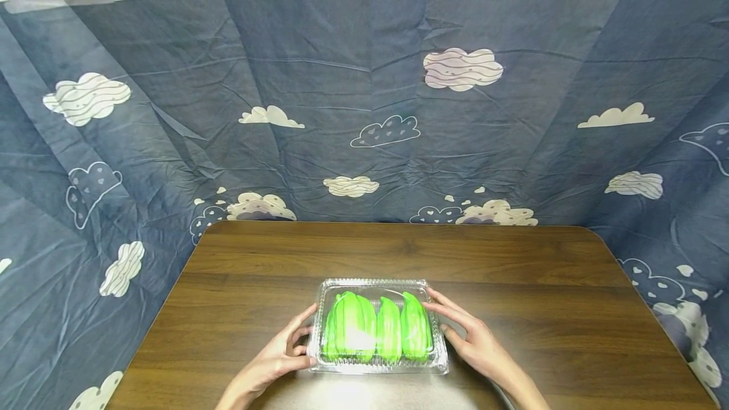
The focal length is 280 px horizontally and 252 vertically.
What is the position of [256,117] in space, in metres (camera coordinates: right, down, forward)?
(-0.187, -0.185, 0.527)

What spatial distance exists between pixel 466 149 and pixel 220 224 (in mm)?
635

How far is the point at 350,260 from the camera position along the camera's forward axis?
64.7cm

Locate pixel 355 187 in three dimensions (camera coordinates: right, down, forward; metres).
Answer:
(0.002, -0.044, 0.620)

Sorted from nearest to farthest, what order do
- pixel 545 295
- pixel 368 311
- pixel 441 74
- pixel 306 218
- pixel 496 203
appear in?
pixel 441 74
pixel 368 311
pixel 545 295
pixel 496 203
pixel 306 218

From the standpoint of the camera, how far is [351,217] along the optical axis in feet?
2.338

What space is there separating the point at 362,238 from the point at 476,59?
461 millimetres

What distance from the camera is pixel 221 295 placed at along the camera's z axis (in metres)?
0.599

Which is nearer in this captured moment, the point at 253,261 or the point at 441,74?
the point at 441,74

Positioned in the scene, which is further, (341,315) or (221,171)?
(221,171)

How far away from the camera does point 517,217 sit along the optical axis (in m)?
0.661

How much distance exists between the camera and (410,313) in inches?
19.32

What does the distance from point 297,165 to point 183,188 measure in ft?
0.904

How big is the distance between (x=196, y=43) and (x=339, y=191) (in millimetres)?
380

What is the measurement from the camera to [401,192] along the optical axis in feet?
2.169

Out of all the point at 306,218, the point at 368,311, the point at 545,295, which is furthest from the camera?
the point at 306,218

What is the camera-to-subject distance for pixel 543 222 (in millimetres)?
678

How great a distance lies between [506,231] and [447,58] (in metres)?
0.471

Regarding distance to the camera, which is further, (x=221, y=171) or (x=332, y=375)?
(x=221, y=171)

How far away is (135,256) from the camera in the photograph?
0.518 metres

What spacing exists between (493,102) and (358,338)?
1.653 feet

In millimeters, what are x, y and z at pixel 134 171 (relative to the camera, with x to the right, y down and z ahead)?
(-416, -70, 520)

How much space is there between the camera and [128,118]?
0.483 meters
